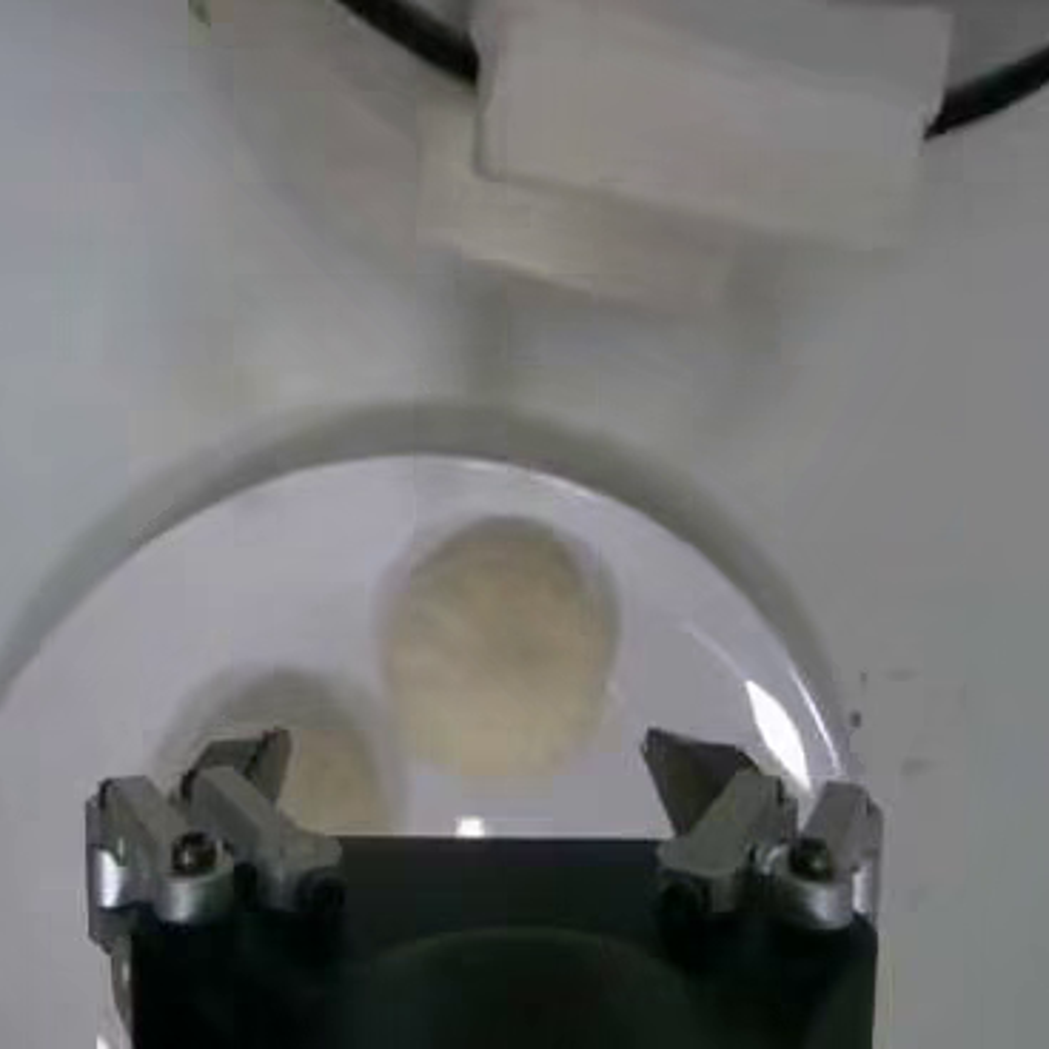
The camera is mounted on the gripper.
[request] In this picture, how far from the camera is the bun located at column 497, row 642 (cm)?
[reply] 33.0
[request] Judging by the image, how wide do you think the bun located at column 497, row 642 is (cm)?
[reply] 8.3
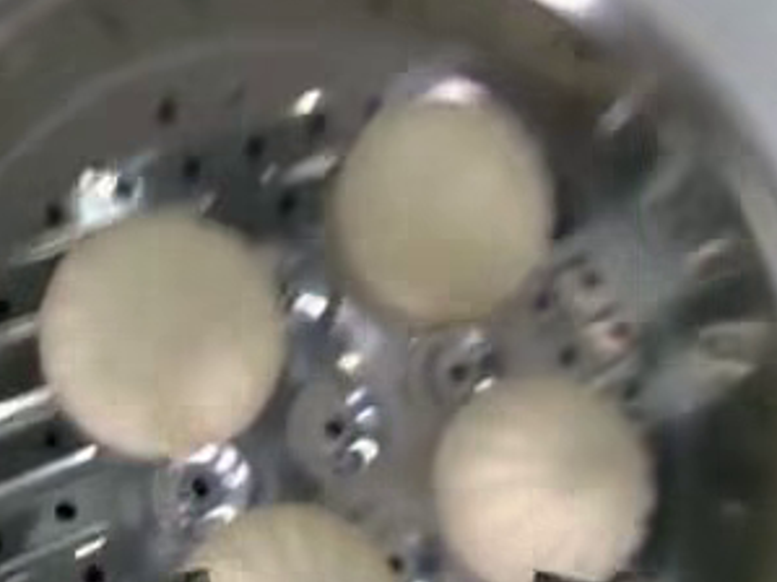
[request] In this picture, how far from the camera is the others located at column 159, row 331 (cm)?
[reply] 24.7
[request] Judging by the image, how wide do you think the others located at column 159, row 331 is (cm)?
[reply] 7.4
